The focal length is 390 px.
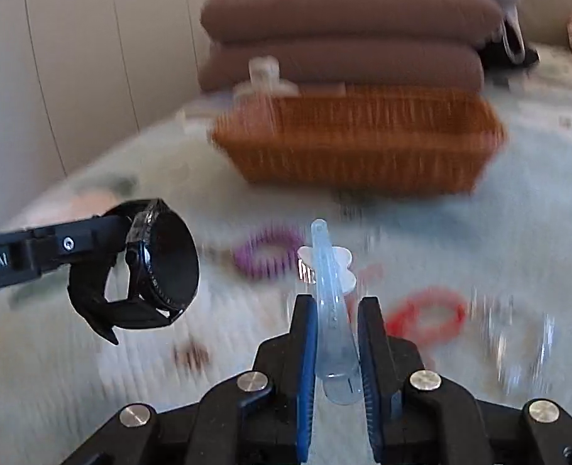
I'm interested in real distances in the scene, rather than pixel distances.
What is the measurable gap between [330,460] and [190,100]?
1.822m

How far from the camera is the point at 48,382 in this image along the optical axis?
8.45 inches

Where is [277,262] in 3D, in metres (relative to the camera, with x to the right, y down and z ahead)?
(-0.006, 0.023, 0.287)

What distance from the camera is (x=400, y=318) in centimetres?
22.6

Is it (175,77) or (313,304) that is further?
(175,77)

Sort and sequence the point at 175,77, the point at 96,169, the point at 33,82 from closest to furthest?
the point at 96,169 → the point at 33,82 → the point at 175,77

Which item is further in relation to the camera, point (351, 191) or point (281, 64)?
point (281, 64)

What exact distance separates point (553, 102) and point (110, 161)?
807 millimetres

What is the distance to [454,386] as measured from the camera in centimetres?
7.4

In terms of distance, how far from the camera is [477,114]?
38.2cm

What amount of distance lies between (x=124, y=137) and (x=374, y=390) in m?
1.559

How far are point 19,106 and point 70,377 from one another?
113.3 cm

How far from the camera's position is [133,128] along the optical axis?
1458 mm

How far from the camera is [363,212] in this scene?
33.5cm

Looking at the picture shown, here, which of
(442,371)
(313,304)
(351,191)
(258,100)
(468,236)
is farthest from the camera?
(258,100)

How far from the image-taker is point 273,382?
0.267 feet

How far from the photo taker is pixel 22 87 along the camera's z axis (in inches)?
37.54

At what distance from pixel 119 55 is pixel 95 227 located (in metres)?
1.441

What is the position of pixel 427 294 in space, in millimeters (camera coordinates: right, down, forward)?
(93, 42, 241)

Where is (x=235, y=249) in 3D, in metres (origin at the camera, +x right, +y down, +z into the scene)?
(-0.042, 0.014, 0.317)

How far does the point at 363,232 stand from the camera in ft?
1.018

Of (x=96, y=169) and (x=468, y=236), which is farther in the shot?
(x=96, y=169)

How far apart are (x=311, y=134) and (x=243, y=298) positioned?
0.951ft
